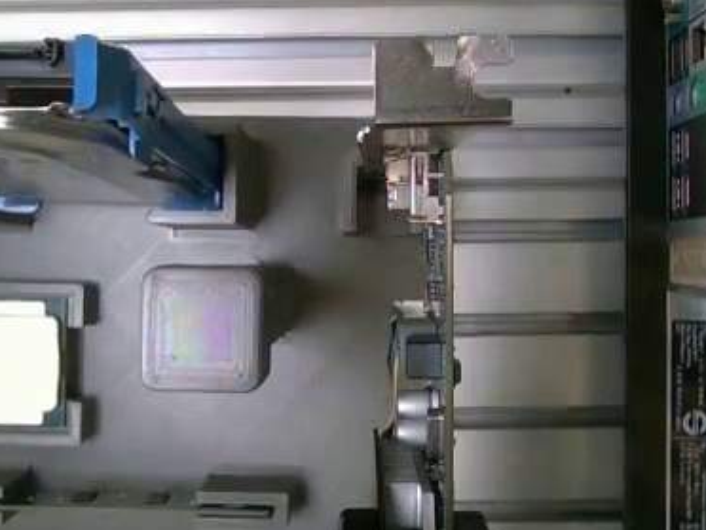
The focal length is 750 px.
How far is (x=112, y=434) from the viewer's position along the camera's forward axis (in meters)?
0.313

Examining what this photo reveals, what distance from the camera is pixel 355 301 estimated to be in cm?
31.4

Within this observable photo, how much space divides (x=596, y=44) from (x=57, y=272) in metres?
0.250

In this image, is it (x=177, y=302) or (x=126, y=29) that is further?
(x=126, y=29)

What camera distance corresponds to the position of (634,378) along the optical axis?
0.981 ft

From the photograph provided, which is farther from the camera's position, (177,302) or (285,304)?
(285,304)

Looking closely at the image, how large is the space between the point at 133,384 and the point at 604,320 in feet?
0.658

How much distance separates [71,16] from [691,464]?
31.9cm

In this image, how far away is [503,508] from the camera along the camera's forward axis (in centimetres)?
31.8

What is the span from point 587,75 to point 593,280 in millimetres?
88

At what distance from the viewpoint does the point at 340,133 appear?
1.032ft

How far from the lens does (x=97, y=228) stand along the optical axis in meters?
0.315

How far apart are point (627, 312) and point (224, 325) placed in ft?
0.623

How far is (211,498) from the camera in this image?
292mm

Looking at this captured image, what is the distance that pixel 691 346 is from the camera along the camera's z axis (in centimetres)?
29.6

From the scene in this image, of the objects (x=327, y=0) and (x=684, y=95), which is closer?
(x=684, y=95)

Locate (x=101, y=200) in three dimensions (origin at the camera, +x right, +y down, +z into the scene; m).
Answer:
(-0.102, -0.026, 0.303)

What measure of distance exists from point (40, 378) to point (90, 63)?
0.185 m

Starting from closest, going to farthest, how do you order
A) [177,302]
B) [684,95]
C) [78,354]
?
[177,302] < [684,95] < [78,354]

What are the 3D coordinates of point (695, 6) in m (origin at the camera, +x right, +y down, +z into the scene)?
(0.126, -0.095, 0.271)

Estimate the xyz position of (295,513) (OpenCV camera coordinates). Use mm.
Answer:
(-24, 103, 313)

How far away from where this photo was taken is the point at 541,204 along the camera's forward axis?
319 mm

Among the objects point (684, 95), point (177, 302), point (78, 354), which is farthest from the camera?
point (78, 354)
